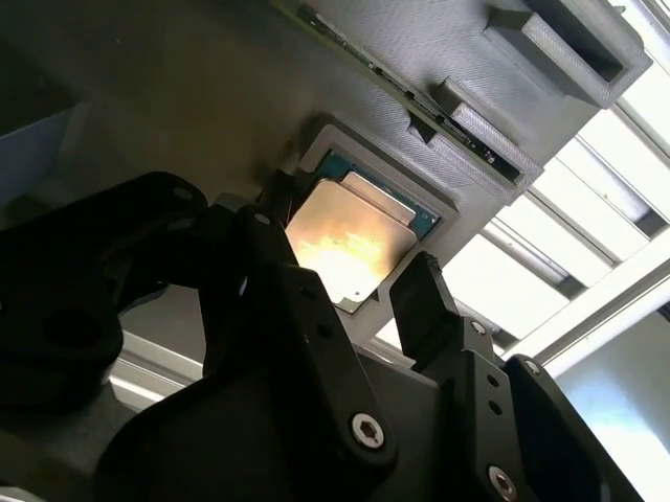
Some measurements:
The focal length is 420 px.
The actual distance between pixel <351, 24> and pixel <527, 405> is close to 116 mm.
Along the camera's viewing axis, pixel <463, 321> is 117 mm out.
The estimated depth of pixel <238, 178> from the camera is 150 mm.
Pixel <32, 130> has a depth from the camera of 119 mm.
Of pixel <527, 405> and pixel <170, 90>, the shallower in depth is pixel <527, 405>.
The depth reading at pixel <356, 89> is 134 mm.
